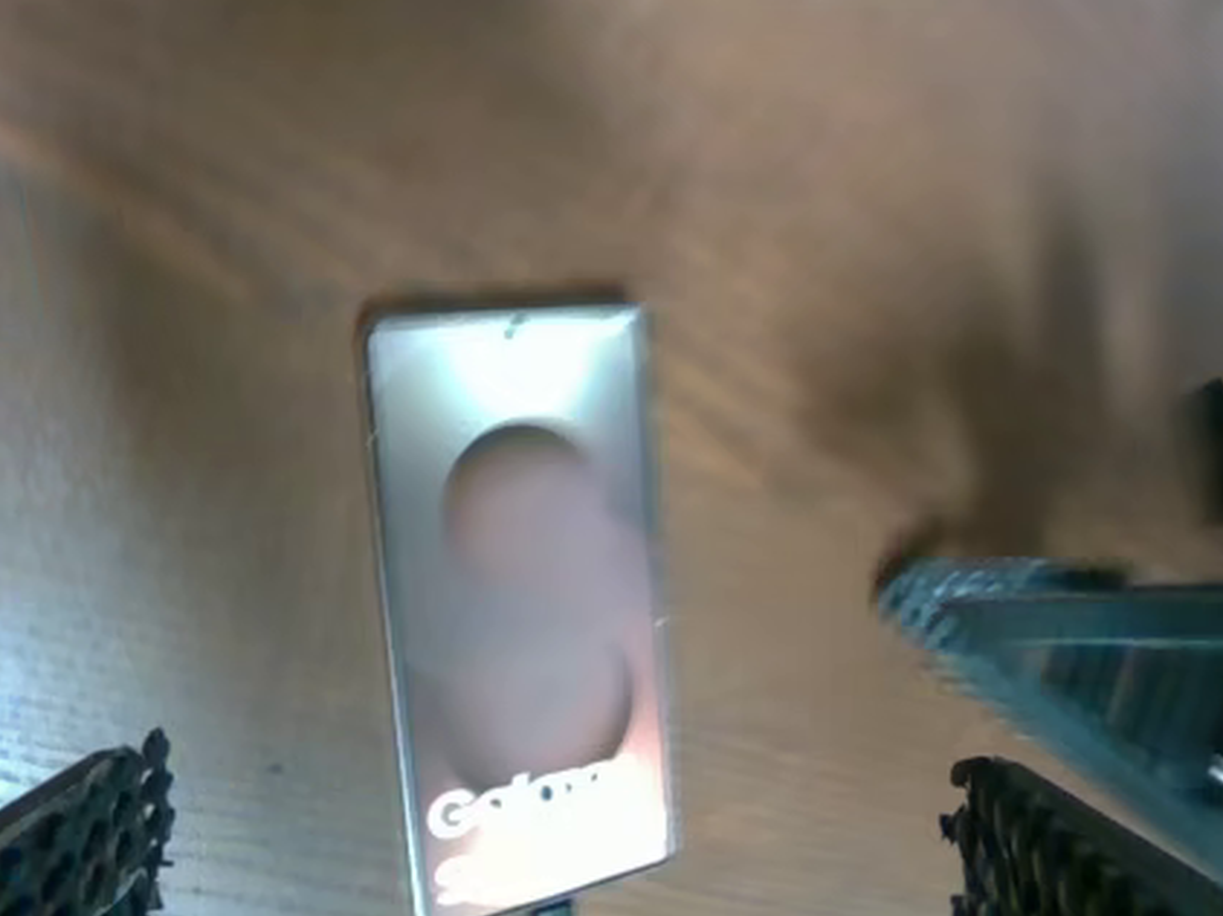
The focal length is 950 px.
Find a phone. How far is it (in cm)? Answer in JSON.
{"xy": [502, 375], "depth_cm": 24.1}
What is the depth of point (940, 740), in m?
0.34
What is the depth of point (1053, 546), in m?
0.36
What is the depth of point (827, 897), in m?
0.32
